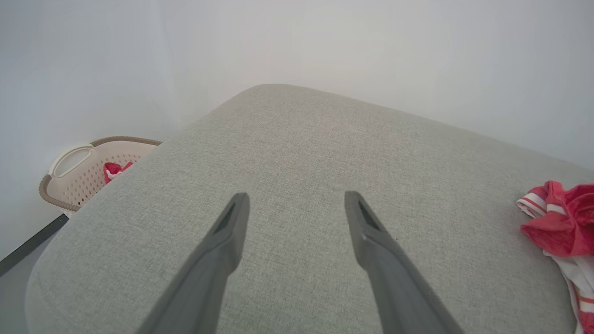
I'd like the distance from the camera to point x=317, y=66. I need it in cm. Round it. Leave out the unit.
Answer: 57
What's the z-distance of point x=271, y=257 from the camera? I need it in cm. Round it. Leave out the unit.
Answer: 21
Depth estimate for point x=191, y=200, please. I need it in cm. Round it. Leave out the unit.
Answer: 24
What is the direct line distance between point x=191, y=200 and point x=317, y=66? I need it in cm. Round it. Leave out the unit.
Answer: 46
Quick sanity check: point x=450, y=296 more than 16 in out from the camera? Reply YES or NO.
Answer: NO.
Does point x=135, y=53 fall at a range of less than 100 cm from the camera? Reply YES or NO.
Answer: YES.
